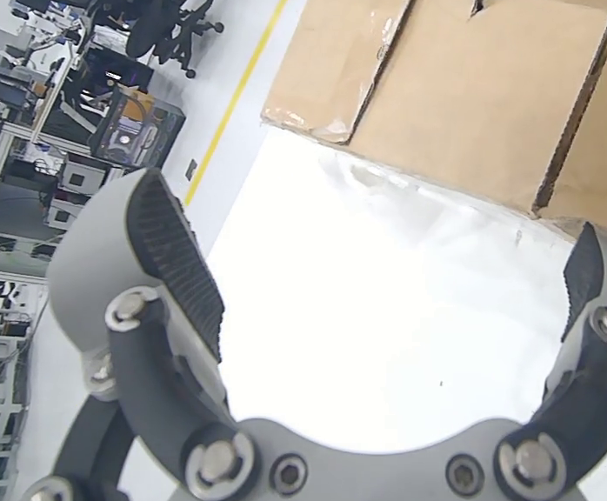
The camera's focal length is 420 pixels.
Prompt: Is it the case that point (530, 288) lies farther from the camera than point (258, 36)? Reply YES or NO.
Response: NO

Prompt: Estimate, in the real 3D scene, the distance from point (382, 426) to point (530, 288). In cm, please. No need to be exact.
Response: 18

Prompt: Work out how far point (555, 437) is from the camera's viewpoint. In cm, please. No need to be exact.
Response: 6

Prompt: Depth reading at point (382, 426) in cm? No need to be exact.
Response: 38

Prompt: How far does the camera sit from point (77, 80) in cm? No need to be exact.
Response: 300

Prompt: What's the depth to point (367, 198) in cm? No need to be exact.
Response: 44

Prompt: What's the depth of point (94, 7) in this frame in cm? No need to be exact.
Response: 297

